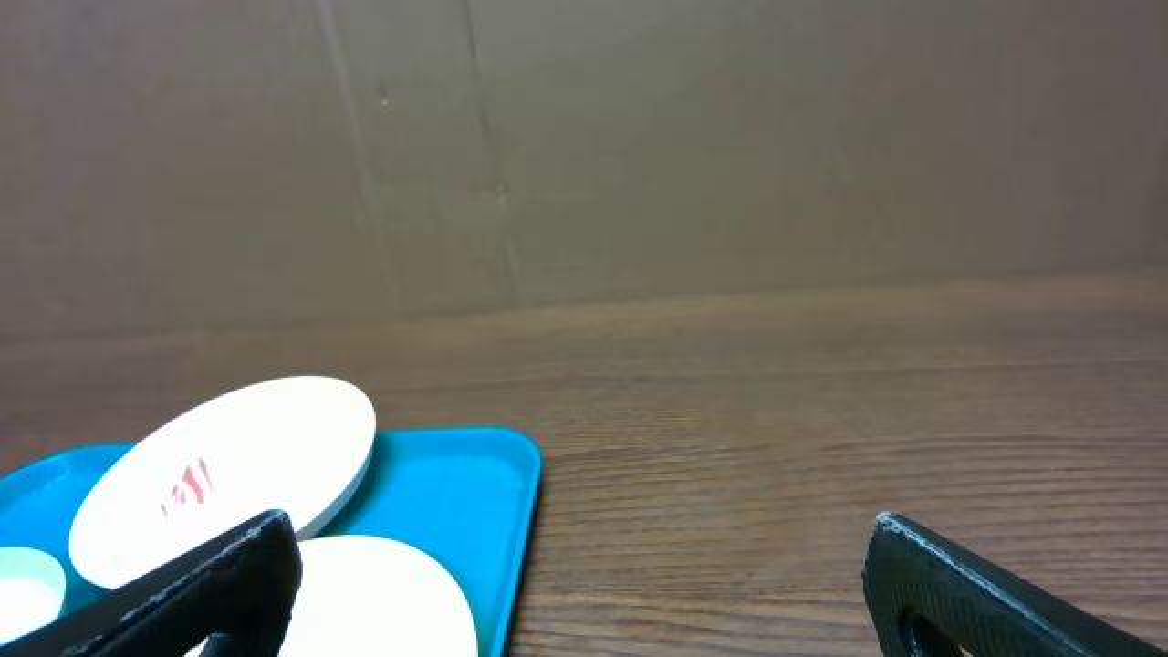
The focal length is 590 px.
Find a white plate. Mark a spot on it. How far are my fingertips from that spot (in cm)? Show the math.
Where the fingertips would meet: pixel (577, 543), depth ~ 9.5 cm
White plate: pixel (218, 477), depth ~ 41.3 cm
Forward = object depth - fingertip depth = 41.3 - 9.5 = 31.8 cm
Right of the fingertips ~ -25.3 cm
Down from the fingertips ~ 7.1 cm
Total distance = sqrt(forward**2 + right**2 + down**2) = sqrt(31.8**2 + (-25.3)**2 + 7.1**2) = 41.3 cm
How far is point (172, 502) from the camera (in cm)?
39.1
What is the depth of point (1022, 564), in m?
0.286
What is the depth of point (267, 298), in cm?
69.3
